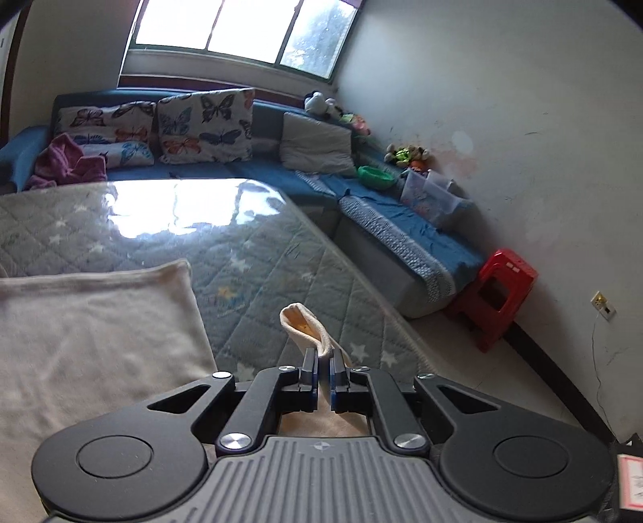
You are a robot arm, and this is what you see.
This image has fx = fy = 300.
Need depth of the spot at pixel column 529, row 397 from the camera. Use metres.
1.38 m

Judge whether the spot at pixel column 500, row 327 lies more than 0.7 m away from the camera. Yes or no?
yes

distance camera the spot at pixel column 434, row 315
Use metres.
1.69 m

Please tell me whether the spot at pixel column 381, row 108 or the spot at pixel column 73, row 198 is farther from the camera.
the spot at pixel column 381, row 108

